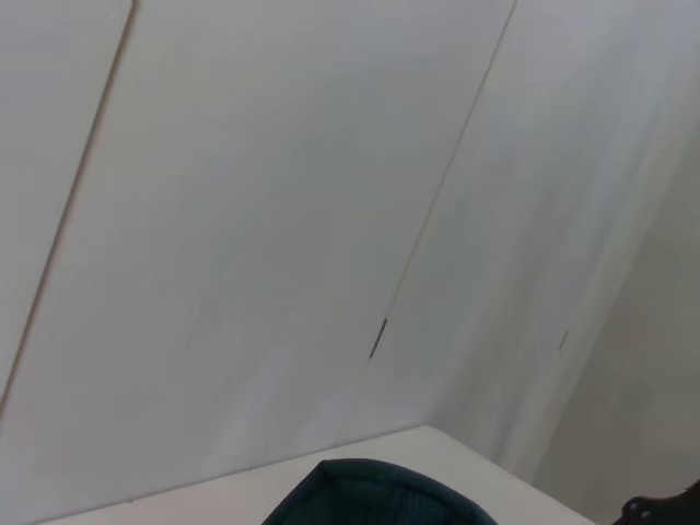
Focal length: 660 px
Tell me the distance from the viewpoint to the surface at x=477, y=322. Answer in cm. 84.4 cm.
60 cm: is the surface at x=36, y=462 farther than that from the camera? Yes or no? No.
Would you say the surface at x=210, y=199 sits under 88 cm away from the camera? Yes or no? Yes.
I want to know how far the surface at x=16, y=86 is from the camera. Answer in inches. 11.2 in.
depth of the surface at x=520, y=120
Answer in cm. 70.6 cm.
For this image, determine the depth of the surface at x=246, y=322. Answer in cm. 47.2 cm.
